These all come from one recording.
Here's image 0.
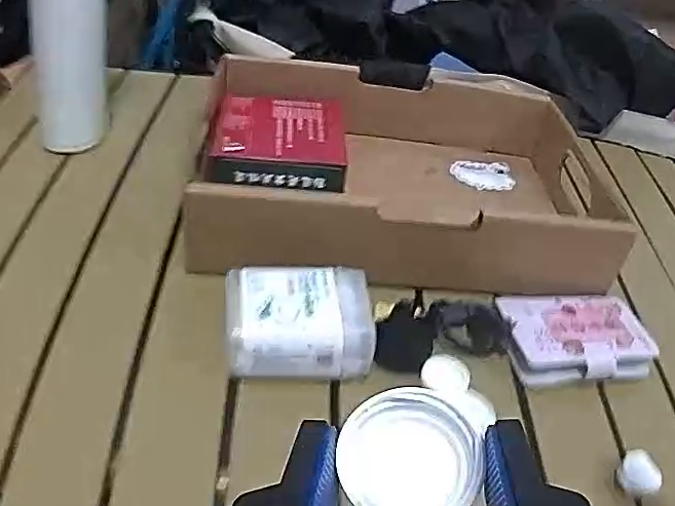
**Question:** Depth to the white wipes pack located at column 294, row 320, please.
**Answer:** 338 mm

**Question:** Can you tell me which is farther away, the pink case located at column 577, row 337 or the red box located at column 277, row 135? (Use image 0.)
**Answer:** The red box

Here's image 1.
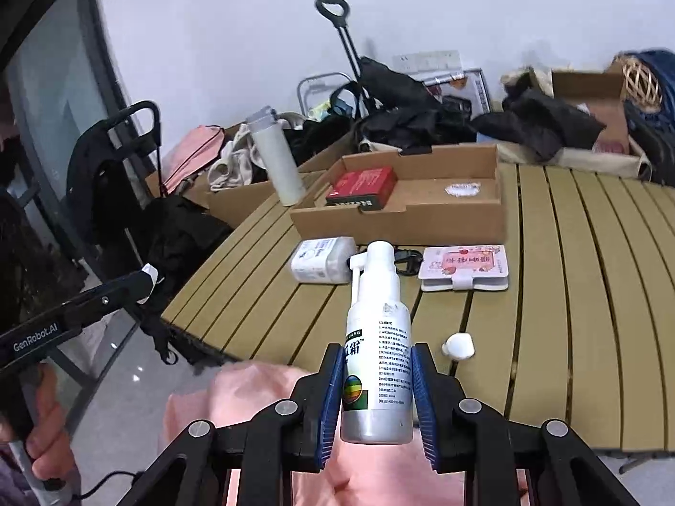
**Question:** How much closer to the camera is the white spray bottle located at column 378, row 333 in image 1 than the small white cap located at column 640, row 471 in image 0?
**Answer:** 233 mm

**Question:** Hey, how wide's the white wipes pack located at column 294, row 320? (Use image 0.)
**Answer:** 81 mm

